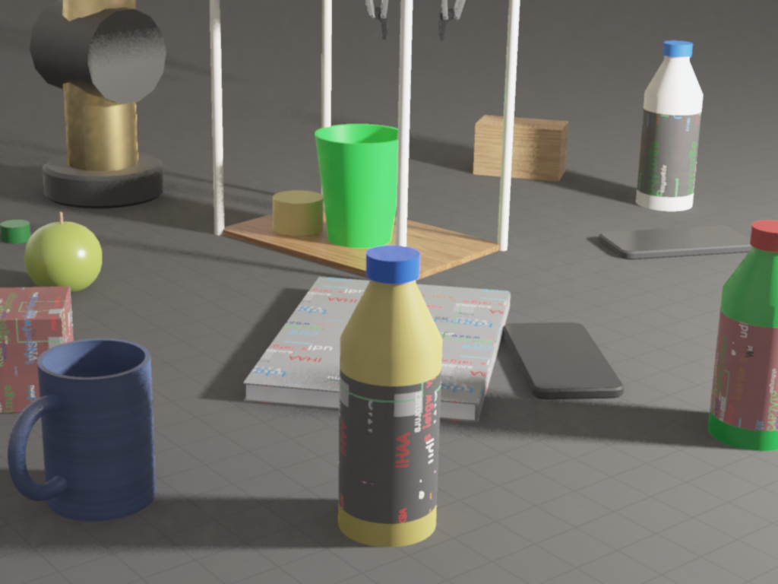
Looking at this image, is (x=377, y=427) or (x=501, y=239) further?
(x=501, y=239)

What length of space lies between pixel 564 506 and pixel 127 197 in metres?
0.761

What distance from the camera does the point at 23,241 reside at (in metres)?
1.328

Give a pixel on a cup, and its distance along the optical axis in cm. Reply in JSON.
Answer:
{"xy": [358, 182], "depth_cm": 128.6}

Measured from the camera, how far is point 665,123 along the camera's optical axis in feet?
4.788

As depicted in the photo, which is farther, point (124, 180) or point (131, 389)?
point (124, 180)

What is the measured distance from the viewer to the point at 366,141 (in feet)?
4.437

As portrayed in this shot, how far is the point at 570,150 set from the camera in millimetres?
1757

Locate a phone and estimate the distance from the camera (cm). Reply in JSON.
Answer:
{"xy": [561, 361], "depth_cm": 104.2}

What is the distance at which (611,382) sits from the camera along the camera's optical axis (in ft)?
3.293

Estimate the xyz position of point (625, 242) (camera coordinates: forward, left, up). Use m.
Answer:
(1.342, -0.232, 0.048)

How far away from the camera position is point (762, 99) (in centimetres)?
211.6

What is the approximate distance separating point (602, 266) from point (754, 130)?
0.701m

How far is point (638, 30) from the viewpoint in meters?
2.809

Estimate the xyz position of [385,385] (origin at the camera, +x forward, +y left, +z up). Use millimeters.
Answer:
(754, 2, -52)

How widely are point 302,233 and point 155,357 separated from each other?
329 millimetres

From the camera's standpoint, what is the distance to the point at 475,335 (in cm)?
107.2

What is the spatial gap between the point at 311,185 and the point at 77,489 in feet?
2.620

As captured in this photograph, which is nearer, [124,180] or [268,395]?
[268,395]
